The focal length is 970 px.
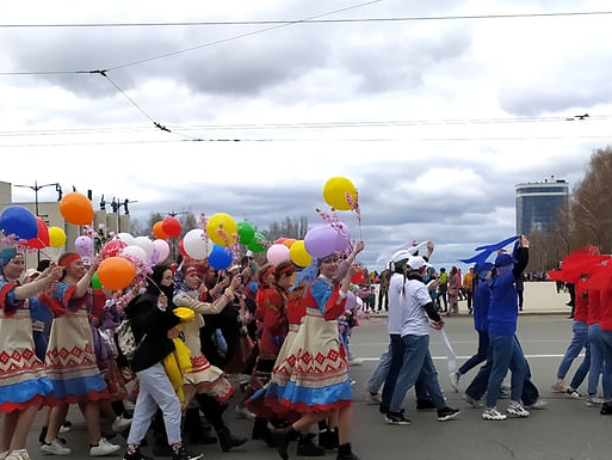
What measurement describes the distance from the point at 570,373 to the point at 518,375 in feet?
13.6

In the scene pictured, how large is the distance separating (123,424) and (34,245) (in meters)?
2.07

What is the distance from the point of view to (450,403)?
11.1 m

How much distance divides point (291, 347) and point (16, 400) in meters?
2.25

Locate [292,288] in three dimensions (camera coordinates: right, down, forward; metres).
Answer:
(-0.11, 0.53, 8.71)

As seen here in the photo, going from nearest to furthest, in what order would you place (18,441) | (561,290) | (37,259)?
(18,441) → (37,259) → (561,290)

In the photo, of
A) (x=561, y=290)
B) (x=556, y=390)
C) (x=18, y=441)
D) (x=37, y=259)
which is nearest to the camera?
(x=18, y=441)

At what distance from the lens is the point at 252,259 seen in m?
12.0

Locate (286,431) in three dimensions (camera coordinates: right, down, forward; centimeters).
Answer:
(-16, 169, 805)

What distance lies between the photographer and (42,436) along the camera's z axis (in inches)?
351

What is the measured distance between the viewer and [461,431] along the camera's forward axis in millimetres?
9028

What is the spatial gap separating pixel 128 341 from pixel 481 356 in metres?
4.25

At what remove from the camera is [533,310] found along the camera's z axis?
3264cm

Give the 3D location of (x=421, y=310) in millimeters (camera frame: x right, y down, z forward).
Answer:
(1159, 803, 9600)

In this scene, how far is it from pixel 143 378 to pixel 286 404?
1.19 m

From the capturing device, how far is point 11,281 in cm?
814

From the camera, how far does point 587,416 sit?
9699 millimetres

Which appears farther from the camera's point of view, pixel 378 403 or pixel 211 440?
pixel 378 403

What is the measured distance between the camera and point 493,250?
988 cm

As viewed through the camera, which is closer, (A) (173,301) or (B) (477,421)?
(A) (173,301)

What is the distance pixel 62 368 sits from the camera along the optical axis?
8401mm

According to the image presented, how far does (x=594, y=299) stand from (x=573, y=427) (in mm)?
1699

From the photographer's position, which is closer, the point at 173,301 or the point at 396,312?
the point at 173,301
